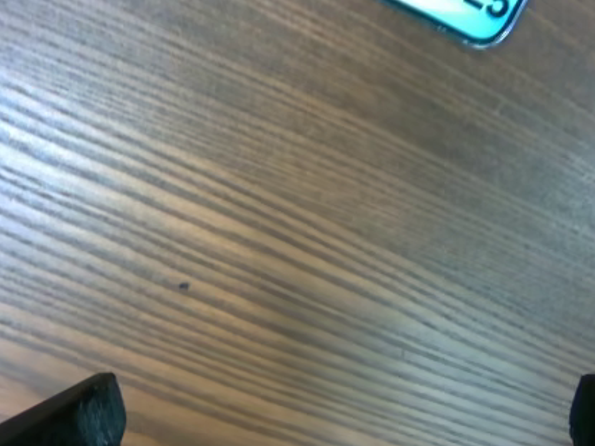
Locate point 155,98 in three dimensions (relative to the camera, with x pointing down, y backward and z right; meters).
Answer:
(-0.037, -0.144, -0.041)

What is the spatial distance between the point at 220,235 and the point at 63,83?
0.212ft

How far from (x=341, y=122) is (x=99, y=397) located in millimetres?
98

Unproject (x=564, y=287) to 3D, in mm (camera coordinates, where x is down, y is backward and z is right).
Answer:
(26, -174, 107)

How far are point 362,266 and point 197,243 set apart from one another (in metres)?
0.060

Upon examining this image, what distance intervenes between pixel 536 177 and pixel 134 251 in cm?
14.3

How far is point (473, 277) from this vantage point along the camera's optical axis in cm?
17.3

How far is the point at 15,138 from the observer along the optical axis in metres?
0.152

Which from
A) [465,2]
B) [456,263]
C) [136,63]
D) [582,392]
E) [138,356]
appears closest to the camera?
[582,392]

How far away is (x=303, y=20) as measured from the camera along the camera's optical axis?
13.1 cm

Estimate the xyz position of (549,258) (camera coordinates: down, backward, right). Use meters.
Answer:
(0.014, -0.167, 0.097)

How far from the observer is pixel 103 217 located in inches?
6.50

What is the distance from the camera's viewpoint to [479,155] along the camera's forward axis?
14.8 cm

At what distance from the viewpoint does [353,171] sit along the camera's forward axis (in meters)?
0.153

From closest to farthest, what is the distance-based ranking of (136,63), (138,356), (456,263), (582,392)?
(582,392) < (136,63) < (456,263) < (138,356)

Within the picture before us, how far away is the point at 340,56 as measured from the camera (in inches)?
5.34

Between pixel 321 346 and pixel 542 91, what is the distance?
0.413ft

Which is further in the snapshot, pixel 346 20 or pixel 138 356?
pixel 138 356

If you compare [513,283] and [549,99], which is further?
[513,283]

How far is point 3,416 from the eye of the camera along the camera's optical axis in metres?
0.217

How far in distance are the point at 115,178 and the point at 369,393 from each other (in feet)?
0.451

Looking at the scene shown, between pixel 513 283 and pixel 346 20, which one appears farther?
pixel 513 283

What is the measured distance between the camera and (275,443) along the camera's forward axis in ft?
0.739
